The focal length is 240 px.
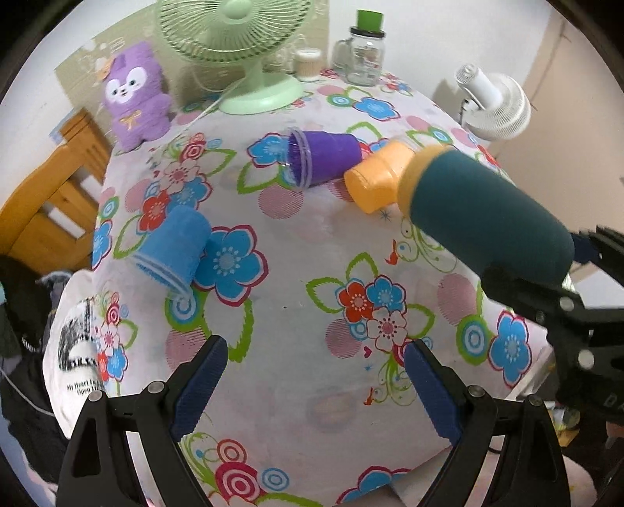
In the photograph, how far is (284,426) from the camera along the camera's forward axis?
187 mm

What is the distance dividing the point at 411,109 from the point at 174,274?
0.492m

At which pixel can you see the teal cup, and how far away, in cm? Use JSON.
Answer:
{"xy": [484, 218], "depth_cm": 9.2}

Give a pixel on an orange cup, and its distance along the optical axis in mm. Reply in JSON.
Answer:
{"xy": [378, 181], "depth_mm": 224}

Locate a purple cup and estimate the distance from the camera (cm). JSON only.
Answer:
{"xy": [324, 158], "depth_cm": 23.4}

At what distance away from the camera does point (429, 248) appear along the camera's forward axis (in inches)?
10.00

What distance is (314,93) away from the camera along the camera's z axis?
1.251 feet

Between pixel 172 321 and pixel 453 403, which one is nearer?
pixel 453 403

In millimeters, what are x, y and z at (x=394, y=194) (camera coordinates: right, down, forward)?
(85, -82, 235)

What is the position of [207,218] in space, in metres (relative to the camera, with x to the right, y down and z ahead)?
(-0.131, -0.065, 0.268)

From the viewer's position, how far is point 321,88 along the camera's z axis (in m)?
0.392

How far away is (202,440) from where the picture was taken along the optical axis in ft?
0.576

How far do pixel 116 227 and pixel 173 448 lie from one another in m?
0.363

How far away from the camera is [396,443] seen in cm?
17.8

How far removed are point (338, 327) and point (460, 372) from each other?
0.469 feet

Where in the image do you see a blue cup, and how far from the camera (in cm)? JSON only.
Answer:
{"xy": [172, 250], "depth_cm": 18.9}

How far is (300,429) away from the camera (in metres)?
0.186

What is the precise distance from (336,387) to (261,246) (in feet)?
0.535

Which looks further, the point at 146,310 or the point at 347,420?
the point at 146,310

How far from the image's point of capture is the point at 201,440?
0.576 ft

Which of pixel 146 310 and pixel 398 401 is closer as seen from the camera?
pixel 398 401
